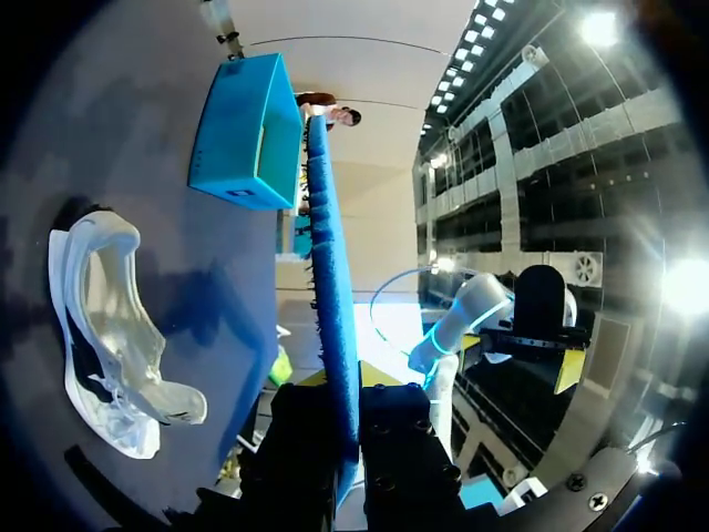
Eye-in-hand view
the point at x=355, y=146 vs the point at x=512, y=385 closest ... The point at x=355, y=146.
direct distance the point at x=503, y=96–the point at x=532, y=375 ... 5.46 m.
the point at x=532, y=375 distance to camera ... 3.00 m.
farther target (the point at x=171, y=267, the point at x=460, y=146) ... The point at x=460, y=146.
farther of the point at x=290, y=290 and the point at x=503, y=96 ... The point at x=503, y=96.
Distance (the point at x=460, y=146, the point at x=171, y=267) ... 6.32 m.
